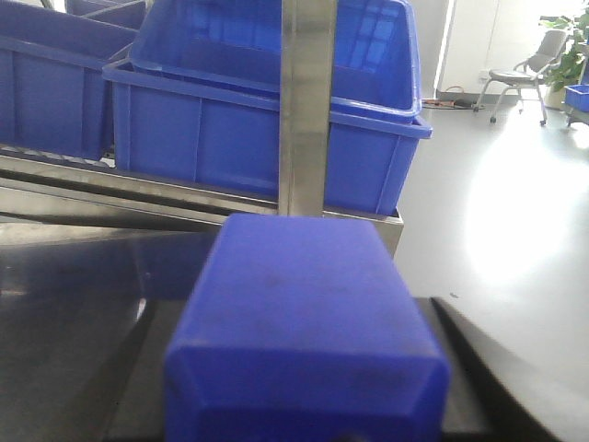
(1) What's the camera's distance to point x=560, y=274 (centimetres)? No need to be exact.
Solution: 186 cm
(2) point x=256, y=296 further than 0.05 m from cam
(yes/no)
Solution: Yes
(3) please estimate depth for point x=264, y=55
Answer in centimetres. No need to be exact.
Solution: 91 cm
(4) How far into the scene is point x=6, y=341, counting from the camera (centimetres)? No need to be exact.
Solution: 43 cm
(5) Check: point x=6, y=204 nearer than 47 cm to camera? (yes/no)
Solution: No
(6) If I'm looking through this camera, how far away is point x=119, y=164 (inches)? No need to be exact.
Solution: 27 in
